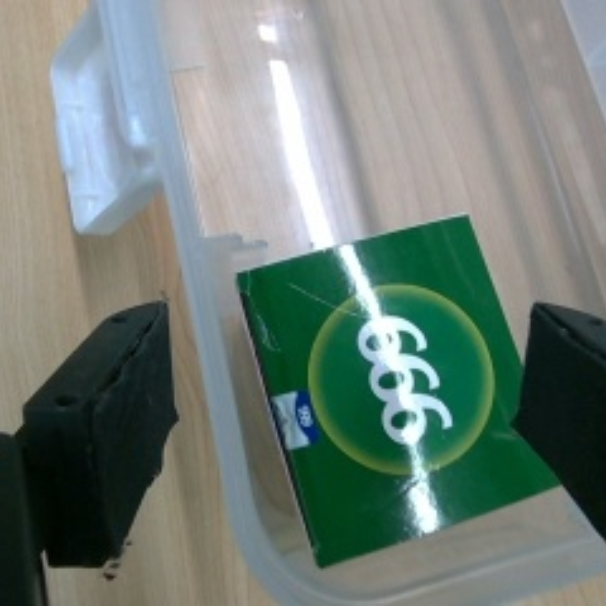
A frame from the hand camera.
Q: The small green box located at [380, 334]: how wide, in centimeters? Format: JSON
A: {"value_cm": 7.5}
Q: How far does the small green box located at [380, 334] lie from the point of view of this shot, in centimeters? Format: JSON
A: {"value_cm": 16.1}
